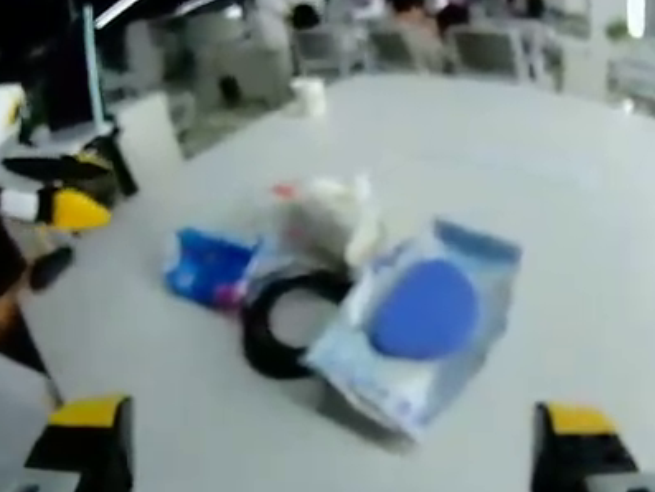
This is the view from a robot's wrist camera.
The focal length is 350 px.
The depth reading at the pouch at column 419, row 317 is 26 cm.
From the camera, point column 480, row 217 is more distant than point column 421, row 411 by 18 cm.
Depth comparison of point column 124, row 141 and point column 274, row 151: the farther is point column 124, row 141.
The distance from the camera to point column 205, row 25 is 398 cm.
